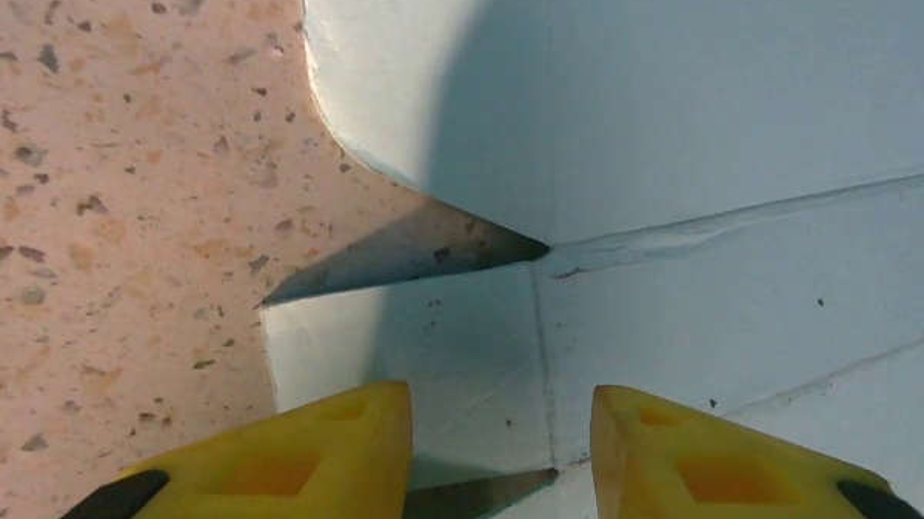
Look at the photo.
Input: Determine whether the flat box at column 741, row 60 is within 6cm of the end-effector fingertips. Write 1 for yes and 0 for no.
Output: 0
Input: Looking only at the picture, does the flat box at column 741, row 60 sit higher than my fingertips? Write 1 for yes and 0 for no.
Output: 1
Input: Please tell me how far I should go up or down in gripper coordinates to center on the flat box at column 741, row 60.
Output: up 4.0cm
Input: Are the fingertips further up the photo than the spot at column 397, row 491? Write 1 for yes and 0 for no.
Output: 1
